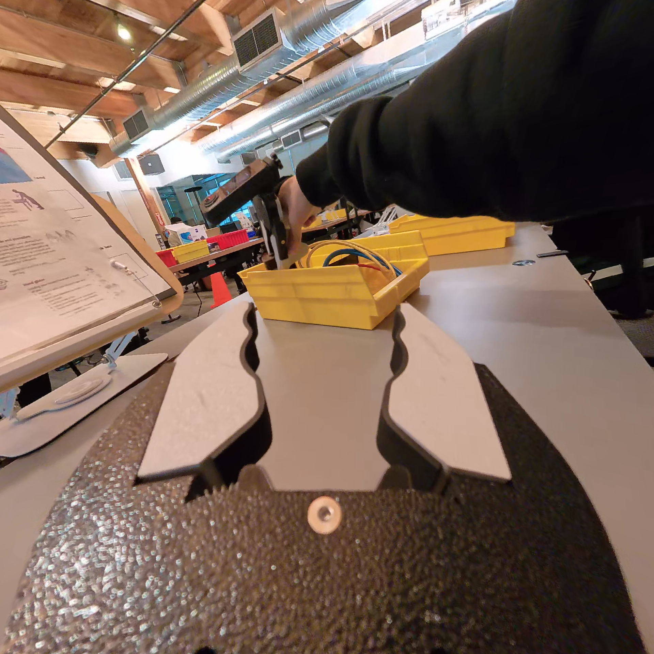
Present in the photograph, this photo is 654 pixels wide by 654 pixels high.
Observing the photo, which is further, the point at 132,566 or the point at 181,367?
the point at 181,367

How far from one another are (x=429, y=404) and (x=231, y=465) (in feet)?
0.17

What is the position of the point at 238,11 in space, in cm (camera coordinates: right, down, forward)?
(-115.6, -414.5, 360.4)

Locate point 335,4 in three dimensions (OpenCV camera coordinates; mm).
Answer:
(83, -3205, 2727)

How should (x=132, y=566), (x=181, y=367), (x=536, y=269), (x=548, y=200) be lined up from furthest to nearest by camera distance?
(x=536, y=269)
(x=548, y=200)
(x=181, y=367)
(x=132, y=566)

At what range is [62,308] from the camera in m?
0.34

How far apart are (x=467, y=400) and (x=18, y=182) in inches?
23.32

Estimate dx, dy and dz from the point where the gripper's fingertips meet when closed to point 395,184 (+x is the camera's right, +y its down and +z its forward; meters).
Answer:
(0.074, -0.143, 0.152)

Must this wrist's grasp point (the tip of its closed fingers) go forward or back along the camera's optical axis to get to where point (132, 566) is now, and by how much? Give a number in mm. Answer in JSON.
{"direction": "back", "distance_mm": 100}

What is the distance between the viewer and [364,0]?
271.0 centimetres

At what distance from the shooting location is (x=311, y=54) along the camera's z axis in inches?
172.43

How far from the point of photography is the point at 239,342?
0.10 m

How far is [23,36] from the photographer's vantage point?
2917 mm

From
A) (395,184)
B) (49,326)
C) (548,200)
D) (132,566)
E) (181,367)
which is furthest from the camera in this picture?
(49,326)

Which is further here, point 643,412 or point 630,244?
point 630,244

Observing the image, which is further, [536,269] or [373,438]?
[536,269]

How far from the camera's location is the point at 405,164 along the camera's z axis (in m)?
0.28

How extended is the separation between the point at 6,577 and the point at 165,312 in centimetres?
32.1

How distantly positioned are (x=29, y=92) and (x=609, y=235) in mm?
6506

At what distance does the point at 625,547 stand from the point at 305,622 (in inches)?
7.33

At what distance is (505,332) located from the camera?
321 mm

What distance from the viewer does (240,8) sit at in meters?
3.56

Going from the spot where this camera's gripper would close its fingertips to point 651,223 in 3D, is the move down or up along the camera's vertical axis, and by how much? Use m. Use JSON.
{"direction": "up", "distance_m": 0.251}

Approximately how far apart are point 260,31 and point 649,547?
4.56 metres

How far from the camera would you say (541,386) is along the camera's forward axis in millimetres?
235

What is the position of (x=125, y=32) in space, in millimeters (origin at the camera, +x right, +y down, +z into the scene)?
(-2321, -3399, 3167)

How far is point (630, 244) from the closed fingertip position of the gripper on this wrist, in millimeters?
991
